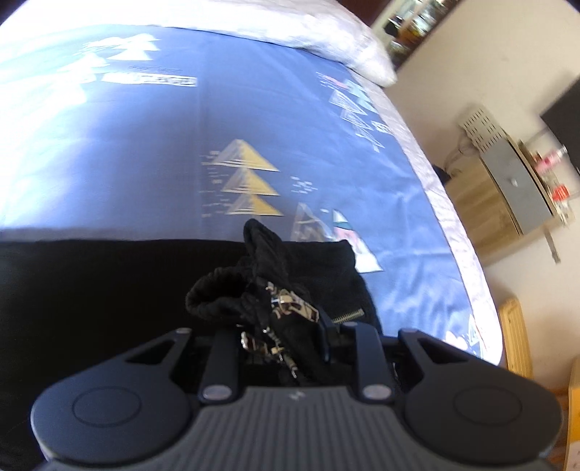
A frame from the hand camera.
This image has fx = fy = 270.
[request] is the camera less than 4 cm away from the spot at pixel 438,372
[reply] no
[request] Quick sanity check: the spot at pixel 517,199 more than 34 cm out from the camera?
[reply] yes
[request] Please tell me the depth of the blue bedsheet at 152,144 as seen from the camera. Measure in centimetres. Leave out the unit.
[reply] 30.3
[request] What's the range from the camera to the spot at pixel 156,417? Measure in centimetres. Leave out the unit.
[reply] 4.7
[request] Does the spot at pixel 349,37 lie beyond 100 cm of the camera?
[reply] no
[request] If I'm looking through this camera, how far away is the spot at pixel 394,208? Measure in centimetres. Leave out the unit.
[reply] 46.6
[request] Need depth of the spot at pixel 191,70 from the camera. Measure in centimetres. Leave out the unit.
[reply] 41.0
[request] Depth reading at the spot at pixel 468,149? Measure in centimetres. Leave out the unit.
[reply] 126.7
